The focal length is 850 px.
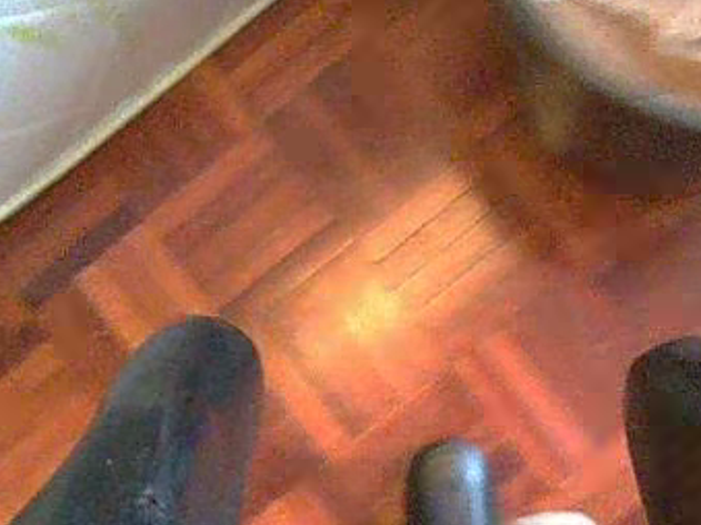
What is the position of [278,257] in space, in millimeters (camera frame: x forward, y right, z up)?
(672, -57, 3)

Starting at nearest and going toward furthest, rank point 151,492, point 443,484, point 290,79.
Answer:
point 151,492 < point 443,484 < point 290,79

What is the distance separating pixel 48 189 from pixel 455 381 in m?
0.373

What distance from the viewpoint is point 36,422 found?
27.16 inches

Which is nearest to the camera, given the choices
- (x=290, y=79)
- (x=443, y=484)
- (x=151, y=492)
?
(x=151, y=492)

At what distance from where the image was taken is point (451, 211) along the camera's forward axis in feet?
2.172

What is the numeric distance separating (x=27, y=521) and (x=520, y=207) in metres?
0.611

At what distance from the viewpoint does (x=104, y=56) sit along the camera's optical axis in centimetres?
62.7

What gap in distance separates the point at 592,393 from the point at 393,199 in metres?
0.219

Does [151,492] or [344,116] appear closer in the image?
[151,492]

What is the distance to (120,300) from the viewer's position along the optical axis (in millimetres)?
686

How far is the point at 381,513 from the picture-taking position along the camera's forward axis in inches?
25.09

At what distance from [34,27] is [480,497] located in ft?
1.437

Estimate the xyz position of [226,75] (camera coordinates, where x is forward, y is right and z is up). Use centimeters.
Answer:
(69.3, -10.0, 15.1)

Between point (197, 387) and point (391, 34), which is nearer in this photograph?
point (197, 387)

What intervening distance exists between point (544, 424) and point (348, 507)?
6.57 inches

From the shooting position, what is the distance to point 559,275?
0.641 meters

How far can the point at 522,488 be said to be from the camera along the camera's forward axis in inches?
24.64

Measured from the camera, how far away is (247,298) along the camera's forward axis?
2.191 ft

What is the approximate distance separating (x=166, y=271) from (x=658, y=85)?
0.399 meters

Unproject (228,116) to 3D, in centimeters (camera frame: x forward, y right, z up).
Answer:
(69.0, -9.8, 11.7)

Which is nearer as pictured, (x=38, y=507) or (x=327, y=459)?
(x=38, y=507)

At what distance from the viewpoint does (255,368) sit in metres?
0.099
